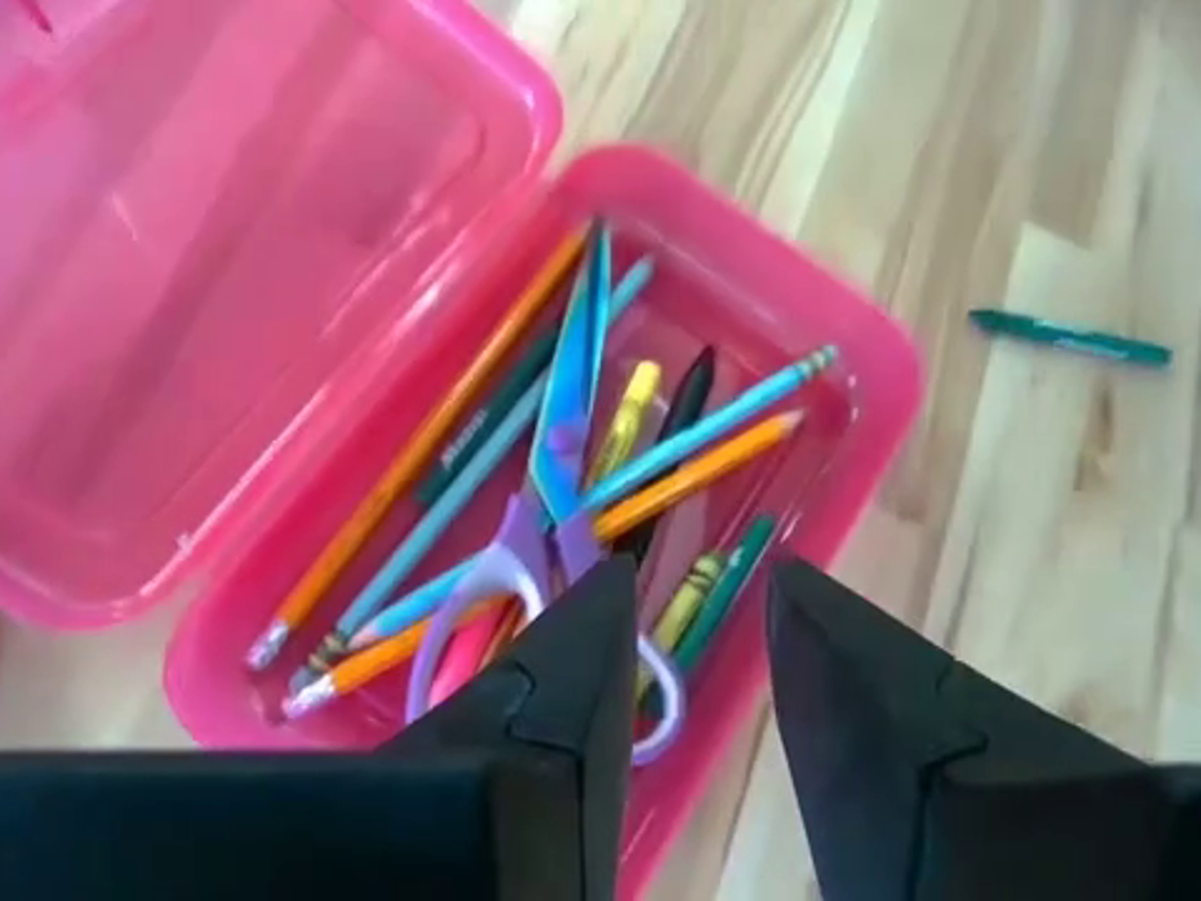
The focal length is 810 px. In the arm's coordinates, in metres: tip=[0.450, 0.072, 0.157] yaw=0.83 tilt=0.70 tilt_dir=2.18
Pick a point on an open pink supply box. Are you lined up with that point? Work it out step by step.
Open pink supply box: at (879, 399)
Where the gripper would land if lowered straight down: (585, 676)
Gap right in the image ≈ 0.095 m
Gap up in the image ≈ 0.091 m
Image right, in the arm's axes = (cos(yaw), sin(yaw)) = (cos(0.83), sin(0.83)) = (0.675, 0.738)
Image up, in the arm's axes = (-sin(yaw), cos(yaw)) = (-0.738, 0.675)
Move = gap right × image right + gap up × image up = 0.095 × (0.675, 0.738) + 0.091 × (-0.738, 0.675) = (-0.003, 0.132) m
Target = tip + move = (0.450, 0.072) + (-0.003, 0.132) = (0.447, 0.204) m
Distance to move = √((-0.003)² + 0.132²) = 0.132 m
Lined up (within 0.02 m)? 0.132 ≥ 0.02, so no
